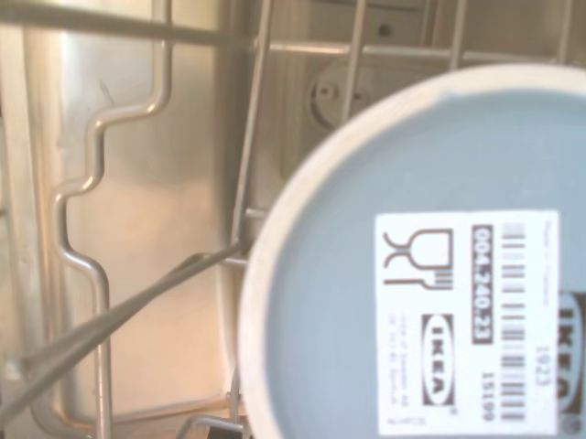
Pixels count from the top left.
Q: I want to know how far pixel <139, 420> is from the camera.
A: I'd say 33.2 centimeters.
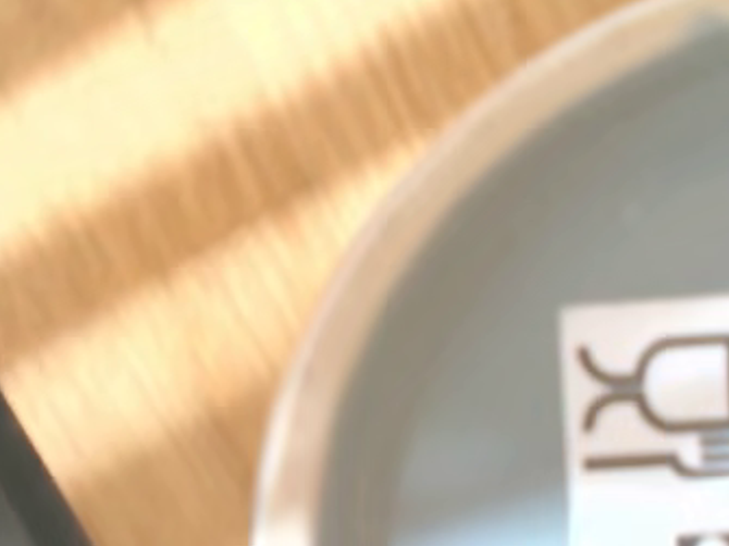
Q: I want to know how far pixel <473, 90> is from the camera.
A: I'd say 16.9 centimeters.
